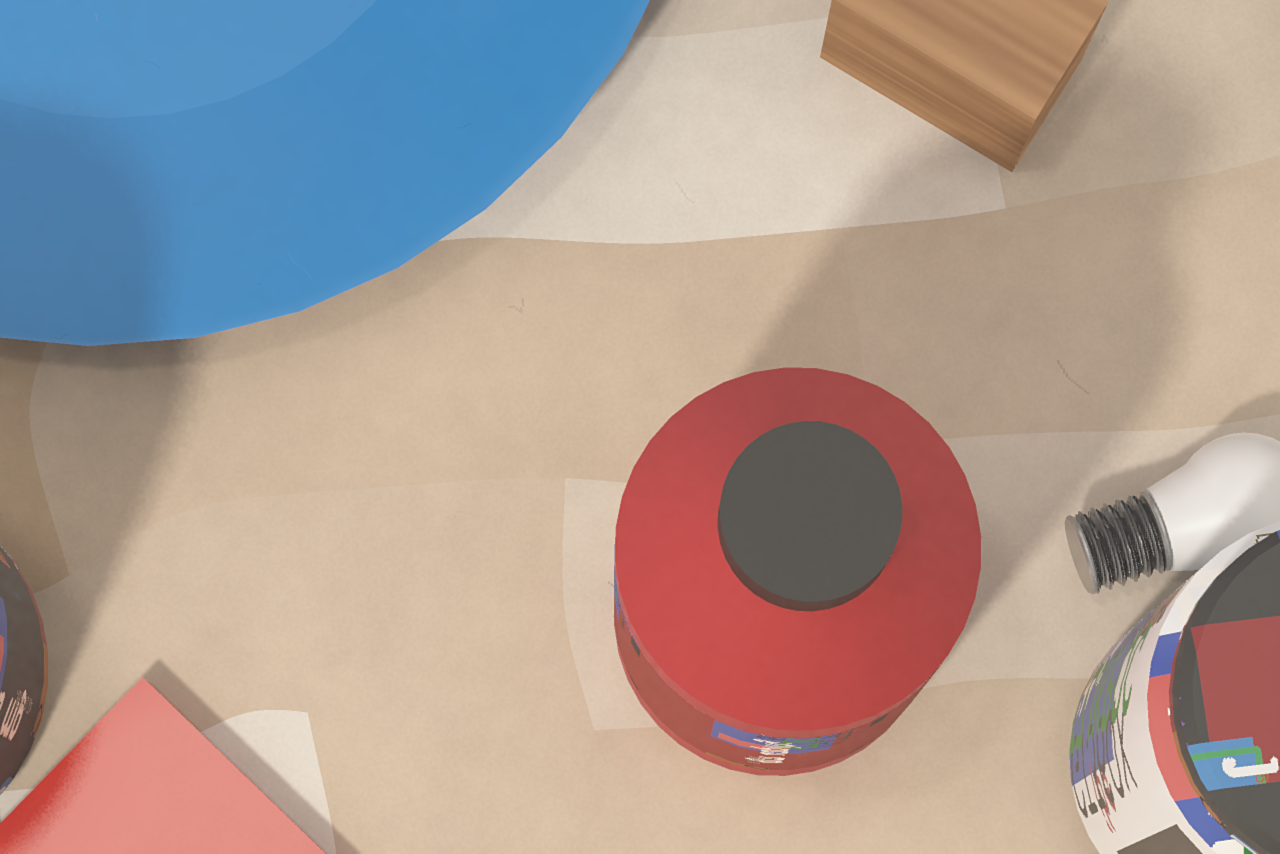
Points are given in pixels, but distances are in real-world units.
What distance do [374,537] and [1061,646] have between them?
0.140 metres

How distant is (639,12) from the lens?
2.451 feet

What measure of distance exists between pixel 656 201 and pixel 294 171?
0.074 metres

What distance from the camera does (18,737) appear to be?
72.2cm

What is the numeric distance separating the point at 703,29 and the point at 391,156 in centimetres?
7.2

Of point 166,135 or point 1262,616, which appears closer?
point 1262,616

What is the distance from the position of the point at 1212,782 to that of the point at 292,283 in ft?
0.732

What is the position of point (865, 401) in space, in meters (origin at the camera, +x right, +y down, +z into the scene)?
(0.039, -0.004, 0.652)

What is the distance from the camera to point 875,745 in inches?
29.39

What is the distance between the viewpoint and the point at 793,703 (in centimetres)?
64.4

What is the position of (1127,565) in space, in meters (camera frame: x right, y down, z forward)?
(0.096, 0.027, 0.736)

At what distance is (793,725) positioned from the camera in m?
0.648

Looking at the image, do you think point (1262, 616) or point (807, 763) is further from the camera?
point (807, 763)

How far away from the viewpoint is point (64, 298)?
0.739m

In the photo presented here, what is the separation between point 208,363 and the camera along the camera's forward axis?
0.759 m

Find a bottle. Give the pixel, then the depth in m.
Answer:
(791, 568), 0.611 m

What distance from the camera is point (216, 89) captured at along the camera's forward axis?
765mm
